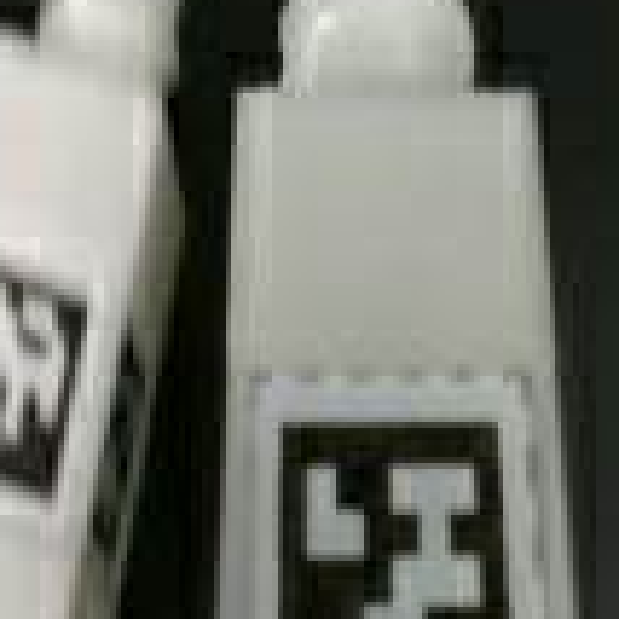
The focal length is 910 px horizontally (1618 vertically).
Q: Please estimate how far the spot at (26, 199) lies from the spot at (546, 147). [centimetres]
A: 10.1cm
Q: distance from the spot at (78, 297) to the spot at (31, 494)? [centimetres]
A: 1.9cm
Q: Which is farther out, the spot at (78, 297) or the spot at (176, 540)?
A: The spot at (176, 540)
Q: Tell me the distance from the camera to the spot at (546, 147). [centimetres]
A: 18.6cm
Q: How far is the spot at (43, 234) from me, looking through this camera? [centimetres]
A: 14.8cm
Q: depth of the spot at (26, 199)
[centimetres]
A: 14.9cm
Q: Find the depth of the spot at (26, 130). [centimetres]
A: 15.1cm
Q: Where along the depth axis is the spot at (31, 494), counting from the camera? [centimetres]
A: 14.0cm
